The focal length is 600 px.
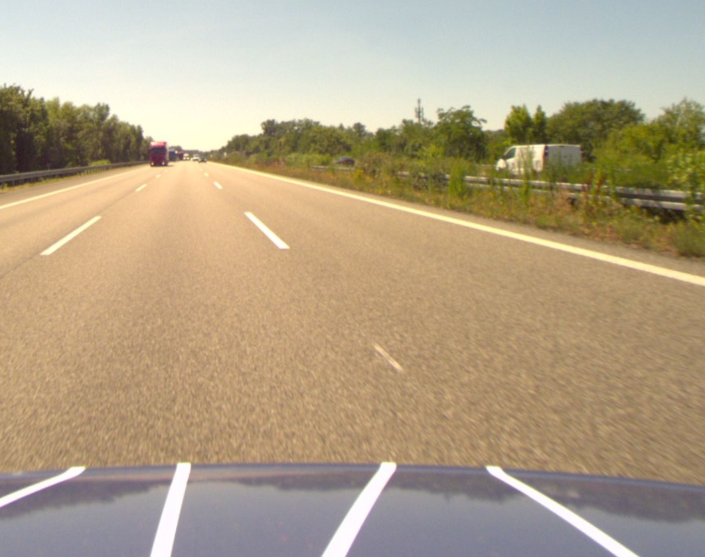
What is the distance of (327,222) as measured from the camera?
14.2m

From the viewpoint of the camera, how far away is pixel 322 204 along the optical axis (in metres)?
18.3

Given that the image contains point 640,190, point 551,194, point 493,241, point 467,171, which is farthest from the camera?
point 467,171

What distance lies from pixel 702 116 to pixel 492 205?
116 feet

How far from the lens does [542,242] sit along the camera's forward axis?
11345 mm

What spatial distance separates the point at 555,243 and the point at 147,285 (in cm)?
689

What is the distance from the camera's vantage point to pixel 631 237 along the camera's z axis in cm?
1064

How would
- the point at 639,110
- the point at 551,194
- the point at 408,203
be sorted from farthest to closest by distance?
the point at 639,110 > the point at 408,203 > the point at 551,194

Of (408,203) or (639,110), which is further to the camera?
(639,110)

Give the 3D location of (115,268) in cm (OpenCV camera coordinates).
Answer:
(-344, -7, 840)

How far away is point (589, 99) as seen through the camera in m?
56.3

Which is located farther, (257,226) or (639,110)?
(639,110)

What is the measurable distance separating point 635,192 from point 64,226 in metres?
11.6

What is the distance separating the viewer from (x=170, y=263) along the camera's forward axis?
8916 millimetres

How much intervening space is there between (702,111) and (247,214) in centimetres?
4054

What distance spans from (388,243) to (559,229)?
10.3ft

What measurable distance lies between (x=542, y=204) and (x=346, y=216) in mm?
4432

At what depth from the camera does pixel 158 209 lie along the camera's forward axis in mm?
17283

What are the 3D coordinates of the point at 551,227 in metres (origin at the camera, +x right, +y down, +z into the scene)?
(3.39, -1.02, 12.39)

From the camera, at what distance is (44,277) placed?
7681mm

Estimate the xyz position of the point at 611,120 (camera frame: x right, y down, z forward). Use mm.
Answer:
(19331, -12782, 53283)

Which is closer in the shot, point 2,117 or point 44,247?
point 44,247

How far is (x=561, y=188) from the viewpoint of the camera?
13.4 meters
